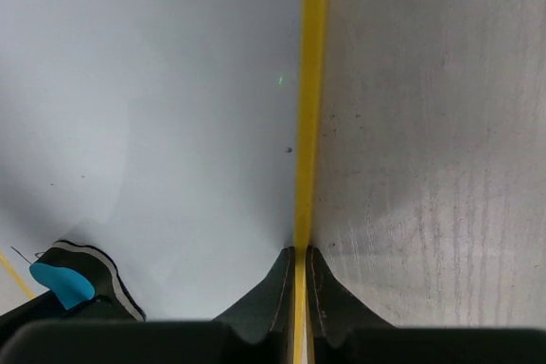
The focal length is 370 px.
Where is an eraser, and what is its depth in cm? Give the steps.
Position in the image: (61, 282)
Opposite edges: (73, 306), (115, 265)
Size in pixels = sqrt((115 - 73)^2 + (306 - 265)^2) = 59 px
True size: about 3.0 cm
Distance = focal length * true size / size in pixels = 370 * 3.0 / 59 = 18.8 cm
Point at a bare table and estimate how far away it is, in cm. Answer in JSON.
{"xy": [454, 171], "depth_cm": 10.9}
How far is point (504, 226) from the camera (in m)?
0.12
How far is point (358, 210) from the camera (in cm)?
13.0
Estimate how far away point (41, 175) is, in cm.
17.3
